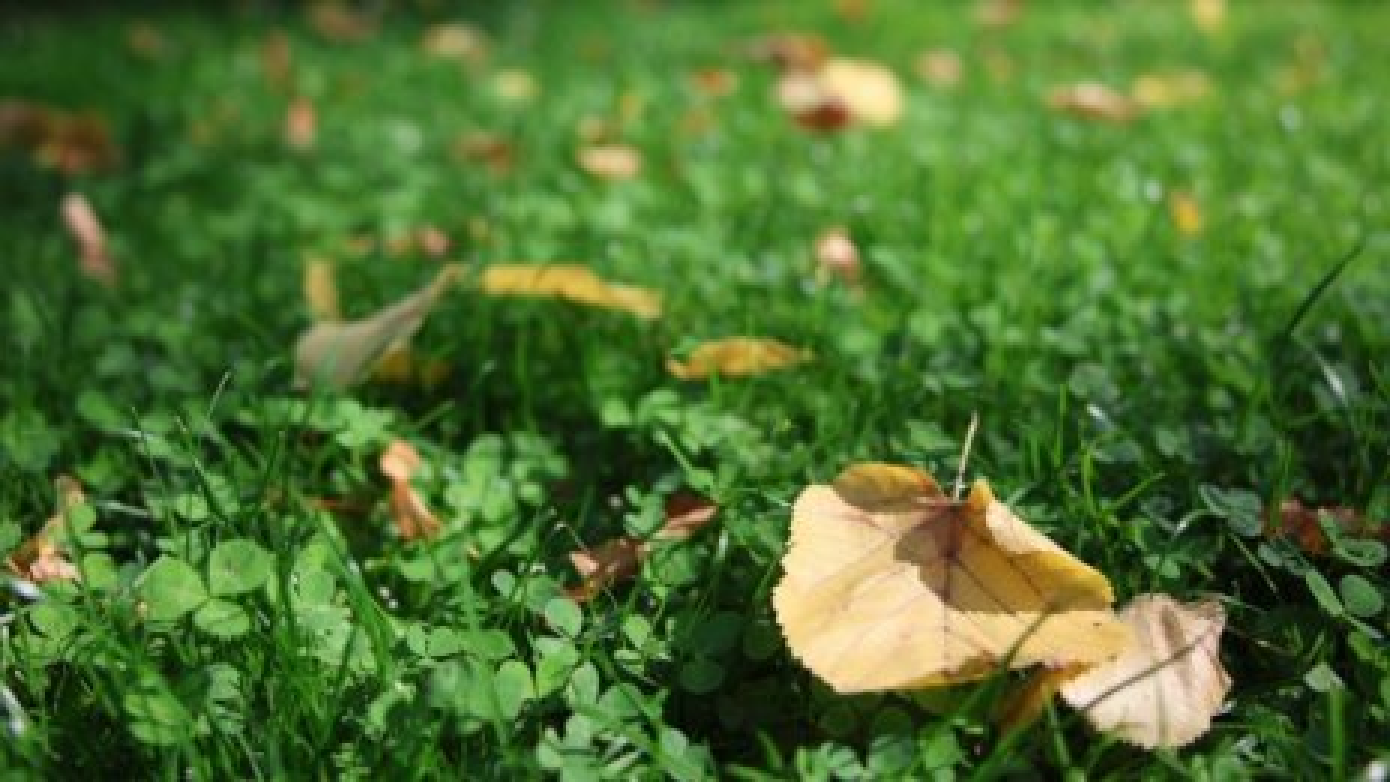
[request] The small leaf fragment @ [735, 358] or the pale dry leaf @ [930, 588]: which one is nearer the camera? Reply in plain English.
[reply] The pale dry leaf, I think.
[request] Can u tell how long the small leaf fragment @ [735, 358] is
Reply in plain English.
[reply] close to 1.5 inches
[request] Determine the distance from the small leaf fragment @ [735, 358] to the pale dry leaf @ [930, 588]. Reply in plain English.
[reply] Around 5.0 inches.
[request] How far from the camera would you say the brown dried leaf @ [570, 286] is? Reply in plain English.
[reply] About 22.5 inches.
